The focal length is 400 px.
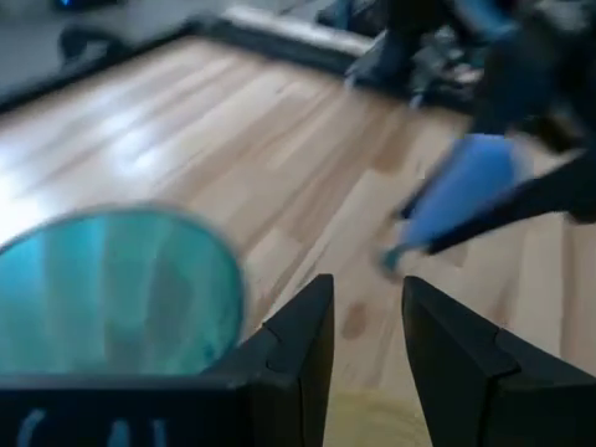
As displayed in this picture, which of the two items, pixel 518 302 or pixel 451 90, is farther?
pixel 451 90

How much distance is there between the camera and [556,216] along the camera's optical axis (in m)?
0.428

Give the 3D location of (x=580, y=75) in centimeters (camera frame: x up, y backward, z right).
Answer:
(5.5, -13.9, 10.5)

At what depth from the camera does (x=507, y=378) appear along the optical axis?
55 millimetres

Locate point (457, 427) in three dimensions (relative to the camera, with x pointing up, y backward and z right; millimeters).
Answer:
(-37, -69, 28)

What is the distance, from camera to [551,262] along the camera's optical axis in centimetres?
37.6

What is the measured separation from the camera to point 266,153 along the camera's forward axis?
0.485 meters

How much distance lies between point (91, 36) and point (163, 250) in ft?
1.947

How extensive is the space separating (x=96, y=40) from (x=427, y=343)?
700 millimetres

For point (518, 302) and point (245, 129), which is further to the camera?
point (245, 129)

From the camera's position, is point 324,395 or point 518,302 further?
point 518,302

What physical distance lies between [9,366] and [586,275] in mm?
439

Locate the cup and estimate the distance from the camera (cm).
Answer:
(86,298), 17.0 cm

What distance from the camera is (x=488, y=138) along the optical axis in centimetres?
15.3

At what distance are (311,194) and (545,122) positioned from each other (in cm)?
29.0

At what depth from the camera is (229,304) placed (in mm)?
141

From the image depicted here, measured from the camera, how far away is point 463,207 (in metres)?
0.156

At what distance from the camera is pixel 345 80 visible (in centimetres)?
63.6
